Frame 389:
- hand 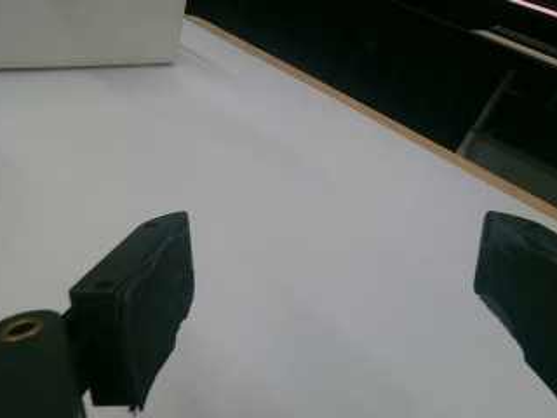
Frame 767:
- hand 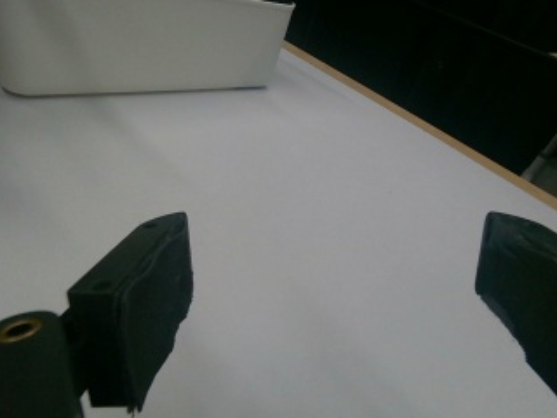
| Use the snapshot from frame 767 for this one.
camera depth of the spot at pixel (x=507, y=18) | 151.1 cm |
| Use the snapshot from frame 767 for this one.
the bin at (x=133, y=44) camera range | 32.6 cm |
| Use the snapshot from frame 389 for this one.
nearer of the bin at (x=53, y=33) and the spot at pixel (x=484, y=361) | The spot at pixel (x=484, y=361) |
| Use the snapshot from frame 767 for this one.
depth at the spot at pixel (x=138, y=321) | 7.1 cm |
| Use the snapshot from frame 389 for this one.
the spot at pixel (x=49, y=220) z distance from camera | 21.1 cm |
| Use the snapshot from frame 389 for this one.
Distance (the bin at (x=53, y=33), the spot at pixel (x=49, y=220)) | 20.3 cm |
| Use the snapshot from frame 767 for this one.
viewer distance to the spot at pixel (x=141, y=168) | 27.6 cm |
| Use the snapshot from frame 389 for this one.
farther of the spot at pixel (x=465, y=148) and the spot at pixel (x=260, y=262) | The spot at pixel (x=465, y=148) |
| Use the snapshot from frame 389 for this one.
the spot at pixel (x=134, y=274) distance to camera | 7.0 cm |
